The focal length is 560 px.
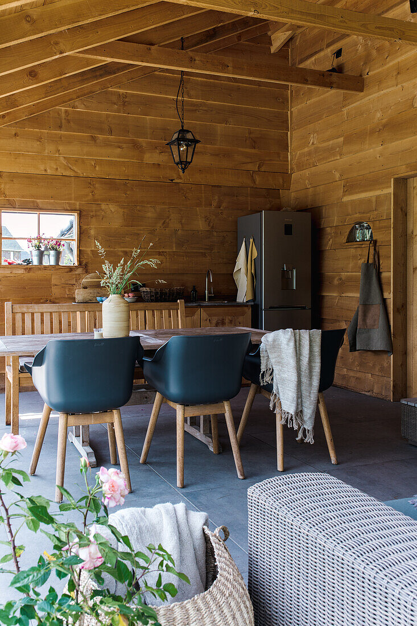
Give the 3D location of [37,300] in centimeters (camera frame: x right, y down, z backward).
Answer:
(-170, -13, -555)

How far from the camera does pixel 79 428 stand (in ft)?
12.5

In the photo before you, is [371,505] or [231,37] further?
[231,37]

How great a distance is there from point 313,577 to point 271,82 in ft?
19.6

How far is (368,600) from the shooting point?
43.0 inches

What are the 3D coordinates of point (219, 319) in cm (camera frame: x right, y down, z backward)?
(11, 7, -563)

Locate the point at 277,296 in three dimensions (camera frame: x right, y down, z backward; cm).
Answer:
(70, -17, -572)

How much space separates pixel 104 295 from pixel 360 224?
260 centimetres

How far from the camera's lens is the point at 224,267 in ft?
20.5

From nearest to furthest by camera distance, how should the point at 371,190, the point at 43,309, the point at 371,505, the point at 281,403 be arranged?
1. the point at 371,505
2. the point at 281,403
3. the point at 43,309
4. the point at 371,190

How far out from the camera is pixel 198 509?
103 inches

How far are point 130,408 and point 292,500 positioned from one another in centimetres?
350

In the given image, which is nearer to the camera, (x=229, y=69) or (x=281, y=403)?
(x=281, y=403)

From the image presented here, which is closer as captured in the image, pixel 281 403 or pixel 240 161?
pixel 281 403

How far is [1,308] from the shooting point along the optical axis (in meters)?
5.41

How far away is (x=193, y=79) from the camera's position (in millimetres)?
6000

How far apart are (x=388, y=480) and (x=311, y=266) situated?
325 centimetres

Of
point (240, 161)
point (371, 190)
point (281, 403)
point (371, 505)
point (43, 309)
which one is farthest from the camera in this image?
point (240, 161)

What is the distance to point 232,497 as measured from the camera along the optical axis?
2752mm

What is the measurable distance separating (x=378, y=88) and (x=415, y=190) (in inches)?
39.8

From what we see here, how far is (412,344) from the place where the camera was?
4.88 metres

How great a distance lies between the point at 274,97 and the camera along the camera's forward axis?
6.37 meters

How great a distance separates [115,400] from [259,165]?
4.22 metres
